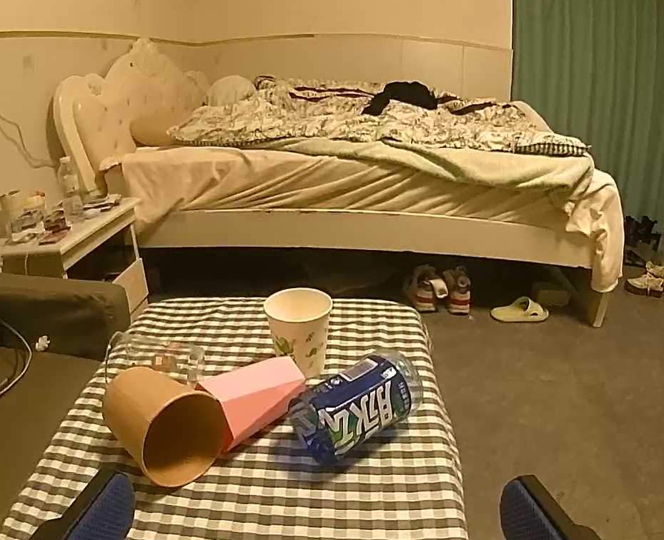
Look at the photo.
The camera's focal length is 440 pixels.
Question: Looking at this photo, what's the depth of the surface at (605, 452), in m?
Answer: 0.960 m

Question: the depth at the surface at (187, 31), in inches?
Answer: 100.2 in

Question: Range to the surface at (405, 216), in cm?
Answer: 148.0 cm

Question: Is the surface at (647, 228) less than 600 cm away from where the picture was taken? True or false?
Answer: true

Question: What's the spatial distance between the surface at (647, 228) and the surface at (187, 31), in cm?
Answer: 350.5 cm

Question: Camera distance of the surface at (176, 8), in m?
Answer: 2.334 m

